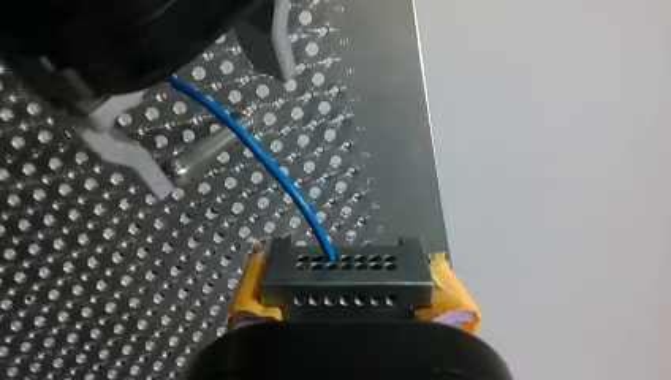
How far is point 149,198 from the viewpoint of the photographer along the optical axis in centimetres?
35.8

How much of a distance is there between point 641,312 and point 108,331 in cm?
44.1

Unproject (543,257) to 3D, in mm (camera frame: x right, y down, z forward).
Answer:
(165, 43, 383)

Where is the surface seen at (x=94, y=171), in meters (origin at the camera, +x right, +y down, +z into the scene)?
(-0.178, -0.023, 0.351)

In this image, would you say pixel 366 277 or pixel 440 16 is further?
pixel 440 16

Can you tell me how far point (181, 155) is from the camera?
0.659 feet

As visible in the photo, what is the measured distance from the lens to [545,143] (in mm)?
355

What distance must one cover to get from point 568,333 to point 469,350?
372mm

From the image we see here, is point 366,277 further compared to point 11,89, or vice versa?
point 11,89

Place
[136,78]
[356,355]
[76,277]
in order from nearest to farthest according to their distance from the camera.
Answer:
[356,355], [136,78], [76,277]

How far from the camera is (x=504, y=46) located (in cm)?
33.3

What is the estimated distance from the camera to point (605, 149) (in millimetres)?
358

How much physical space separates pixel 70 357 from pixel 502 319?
1.180ft

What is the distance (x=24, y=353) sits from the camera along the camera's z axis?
394mm

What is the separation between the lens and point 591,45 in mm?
334

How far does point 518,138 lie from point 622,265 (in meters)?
0.142

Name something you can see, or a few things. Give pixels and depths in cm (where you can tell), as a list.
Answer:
- blue cable [269, 162]
- black perforated block [348, 277]: 12.3 cm

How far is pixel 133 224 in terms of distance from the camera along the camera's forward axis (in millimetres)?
366
